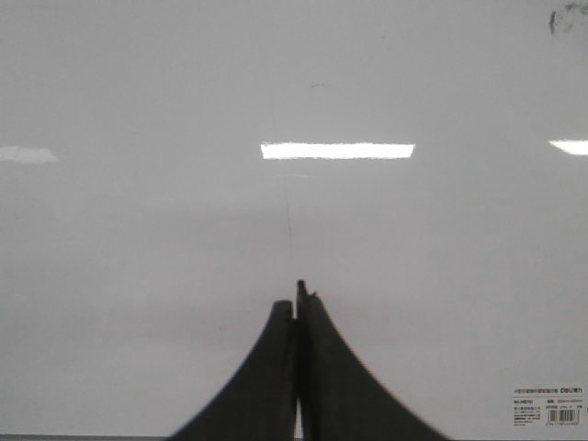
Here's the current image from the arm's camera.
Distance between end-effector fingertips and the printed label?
The printed label sits 292 mm from the gripper's fingertips.
